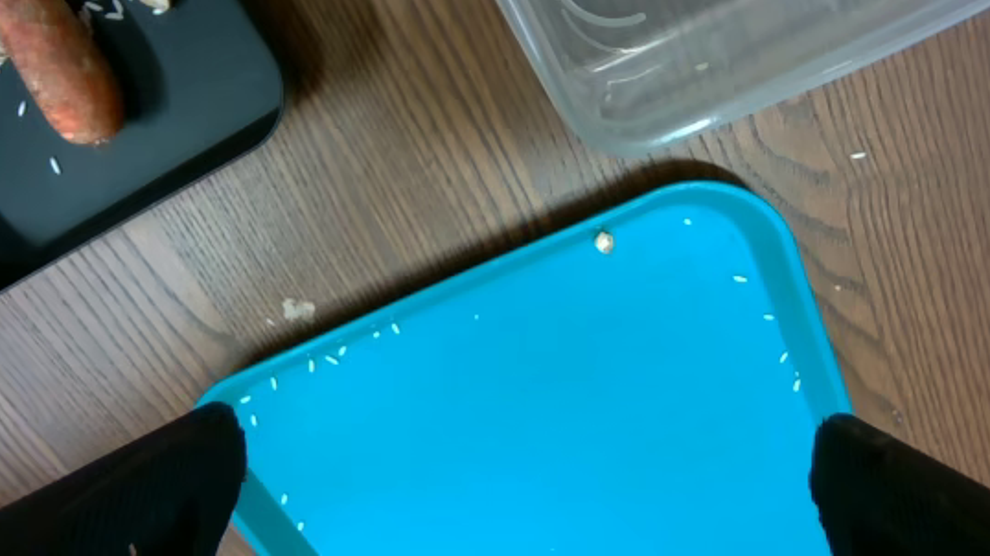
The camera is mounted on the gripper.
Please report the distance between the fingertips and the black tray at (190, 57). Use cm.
22.3 centimeters
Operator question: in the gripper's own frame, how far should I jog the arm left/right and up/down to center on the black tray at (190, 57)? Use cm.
left by 13.7 centimeters, up by 2.8 centimeters
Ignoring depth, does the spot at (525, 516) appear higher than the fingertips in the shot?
no
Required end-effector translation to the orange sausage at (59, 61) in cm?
left by 17.2 centimeters, up by 3.1 centimeters, forward by 14.9 centimeters
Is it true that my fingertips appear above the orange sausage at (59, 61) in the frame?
no
